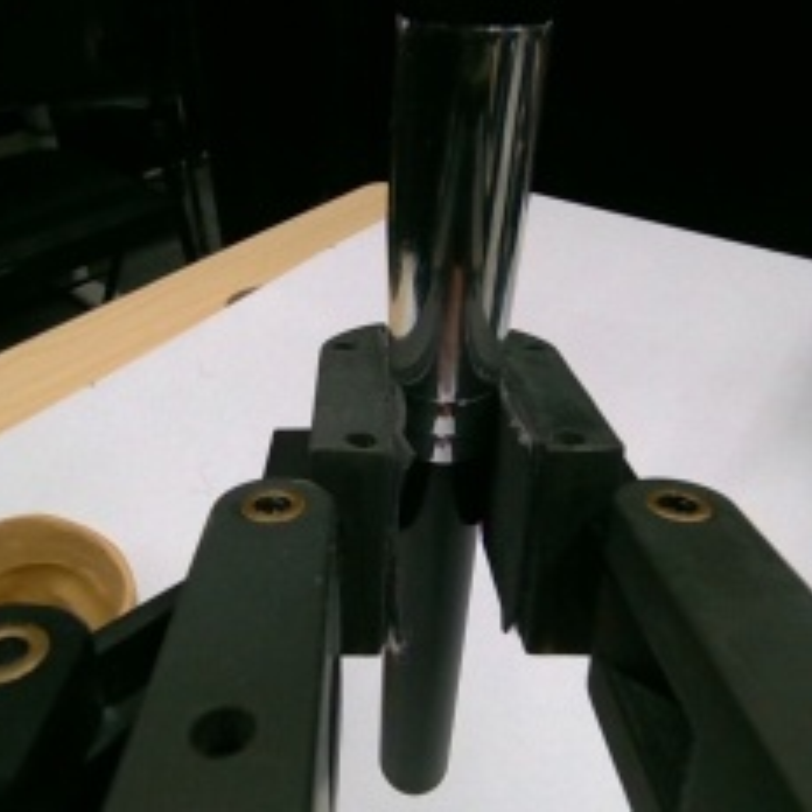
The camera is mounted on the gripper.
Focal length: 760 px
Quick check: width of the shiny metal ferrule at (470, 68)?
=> 1.4 centimetres
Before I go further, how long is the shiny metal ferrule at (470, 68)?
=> 4.9 centimetres
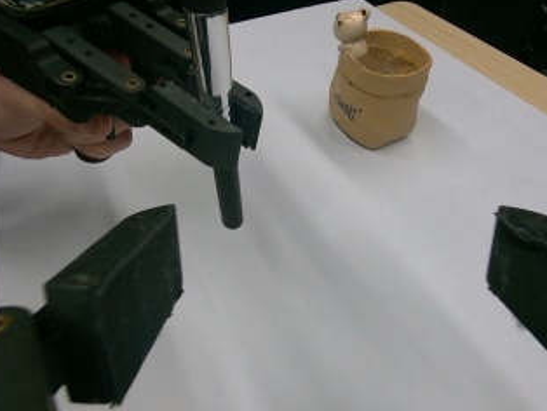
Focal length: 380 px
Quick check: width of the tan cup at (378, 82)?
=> 7.5 centimetres
